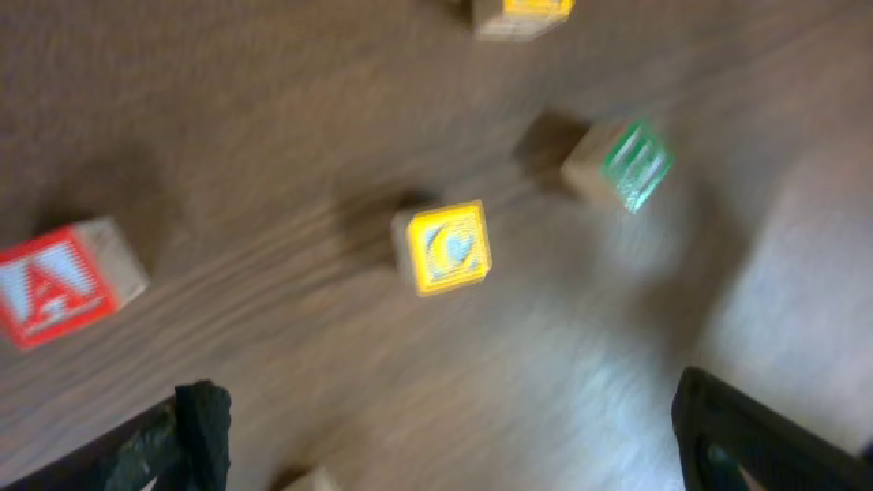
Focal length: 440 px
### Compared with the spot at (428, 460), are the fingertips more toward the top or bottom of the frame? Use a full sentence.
The fingertips are closer to the top edge than the spot at (428, 460).

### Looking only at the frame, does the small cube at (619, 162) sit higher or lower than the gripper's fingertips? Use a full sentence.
The small cube at (619, 162) is higher in the frame.

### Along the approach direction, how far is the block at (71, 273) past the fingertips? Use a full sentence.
The remaining forward travel before the fingers are even with the block at (71, 273) is 0.05m.

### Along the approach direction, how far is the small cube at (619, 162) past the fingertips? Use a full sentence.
The remaining forward travel before the fingers are even with the small cube at (619, 162) is 0.12m.

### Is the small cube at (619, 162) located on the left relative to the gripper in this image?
No.

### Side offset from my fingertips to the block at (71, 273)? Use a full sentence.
The arm's lateral step to align the jaws with the block at (71, 273) is 0.11m left.

